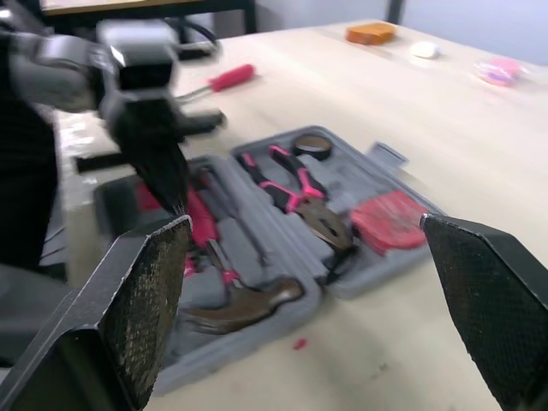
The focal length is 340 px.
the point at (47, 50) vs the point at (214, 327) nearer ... The point at (214, 327)
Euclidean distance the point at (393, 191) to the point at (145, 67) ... 21.7 centimeters
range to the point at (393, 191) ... 28.9 centimeters
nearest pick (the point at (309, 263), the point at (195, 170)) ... The point at (309, 263)
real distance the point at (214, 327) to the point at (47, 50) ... 27.3 centimeters
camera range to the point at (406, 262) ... 23.5 centimeters
